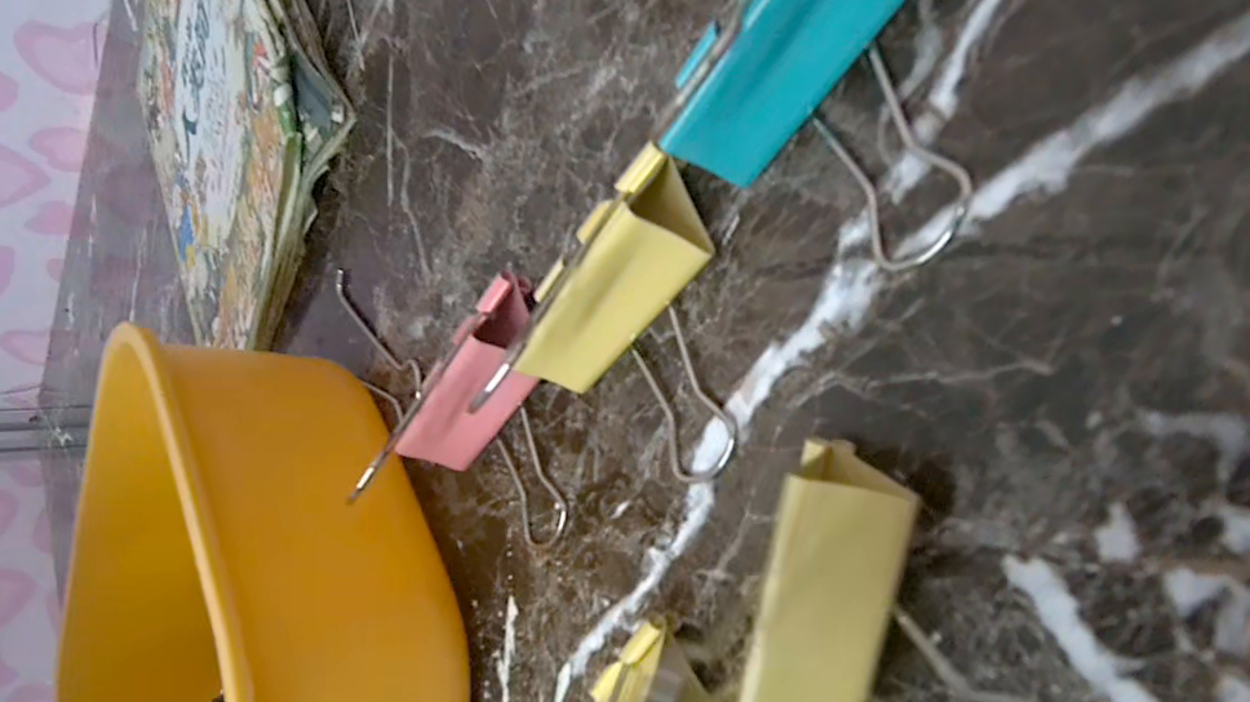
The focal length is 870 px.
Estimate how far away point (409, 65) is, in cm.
26.3
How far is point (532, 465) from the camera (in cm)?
22.3
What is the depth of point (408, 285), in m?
0.268
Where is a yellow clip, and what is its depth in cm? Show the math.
Pixel: (846, 520)
Edges: (758, 609), (883, 641)
Size in the image = sqrt((883 - 758)^2 + (641 - 609)^2) = 129 px
True size: about 2.1 cm
Distance = focal length * true size / size in the image = 870 * 2.1 / 129 = 14.2 cm
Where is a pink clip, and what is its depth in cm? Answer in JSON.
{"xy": [450, 429], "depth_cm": 22.5}
